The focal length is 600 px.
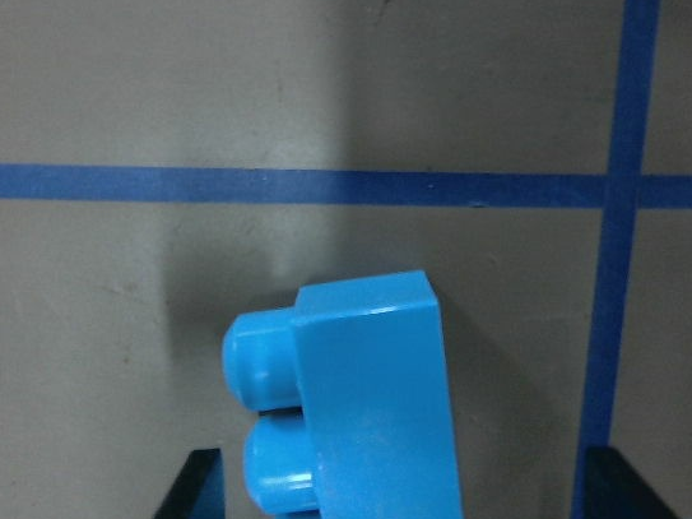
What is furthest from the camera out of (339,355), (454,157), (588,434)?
(588,434)

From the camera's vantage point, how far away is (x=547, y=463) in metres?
0.183

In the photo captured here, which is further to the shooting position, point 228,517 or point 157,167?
point 228,517

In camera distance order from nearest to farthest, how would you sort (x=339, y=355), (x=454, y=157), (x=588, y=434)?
(x=339, y=355), (x=454, y=157), (x=588, y=434)

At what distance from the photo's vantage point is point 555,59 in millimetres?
154

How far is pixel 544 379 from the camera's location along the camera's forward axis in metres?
0.176

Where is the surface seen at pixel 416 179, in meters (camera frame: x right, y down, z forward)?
(0.019, -0.022, 0.163)

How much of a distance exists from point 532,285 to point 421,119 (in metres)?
0.057

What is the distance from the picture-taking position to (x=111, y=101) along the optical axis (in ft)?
0.524

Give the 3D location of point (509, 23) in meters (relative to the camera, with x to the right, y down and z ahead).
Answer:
(0.042, -0.061, 0.151)

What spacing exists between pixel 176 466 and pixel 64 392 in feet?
0.135

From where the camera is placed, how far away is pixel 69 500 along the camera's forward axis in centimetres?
19.6

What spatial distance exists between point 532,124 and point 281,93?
68 millimetres

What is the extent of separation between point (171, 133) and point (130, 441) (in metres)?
0.097

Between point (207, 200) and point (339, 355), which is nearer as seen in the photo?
point (339, 355)

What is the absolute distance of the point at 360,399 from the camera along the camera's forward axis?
0.142m

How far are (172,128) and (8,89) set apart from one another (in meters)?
0.044

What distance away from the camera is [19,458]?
0.192m

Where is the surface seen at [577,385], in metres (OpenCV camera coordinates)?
(0.069, 0.038, 0.177)

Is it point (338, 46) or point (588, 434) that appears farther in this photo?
point (588, 434)

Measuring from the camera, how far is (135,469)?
0.192 m

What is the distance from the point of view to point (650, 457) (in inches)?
7.18

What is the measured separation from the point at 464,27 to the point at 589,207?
0.197ft
